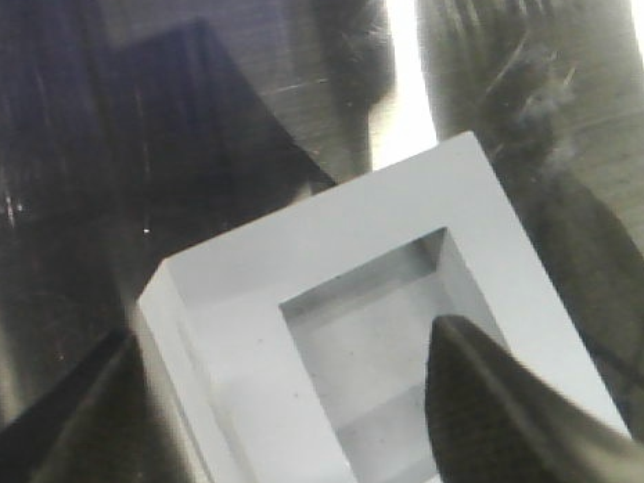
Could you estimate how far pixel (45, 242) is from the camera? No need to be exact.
22cm
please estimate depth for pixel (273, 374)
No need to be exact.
16cm
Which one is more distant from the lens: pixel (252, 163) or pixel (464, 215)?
Pixel (252, 163)
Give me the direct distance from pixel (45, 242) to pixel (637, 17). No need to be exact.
28cm
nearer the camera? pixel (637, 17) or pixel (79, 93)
Pixel (79, 93)
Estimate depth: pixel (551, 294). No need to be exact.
18cm
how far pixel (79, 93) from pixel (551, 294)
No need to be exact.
17cm
